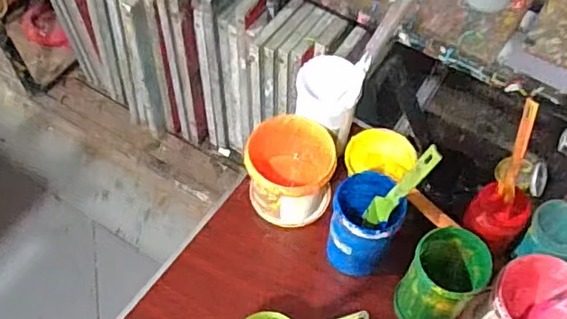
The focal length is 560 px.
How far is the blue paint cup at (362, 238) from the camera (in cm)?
82.4
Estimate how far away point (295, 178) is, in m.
0.795
